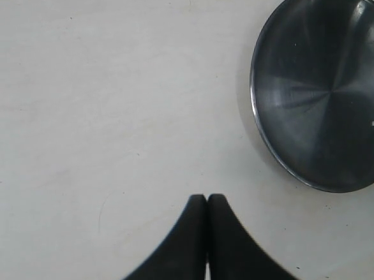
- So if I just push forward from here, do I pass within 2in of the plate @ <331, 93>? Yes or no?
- no
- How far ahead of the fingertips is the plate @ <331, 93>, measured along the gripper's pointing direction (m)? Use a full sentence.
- Depth-wise, along the approach, the plate @ <331, 93> lies in front of the fingers by 0.21m.
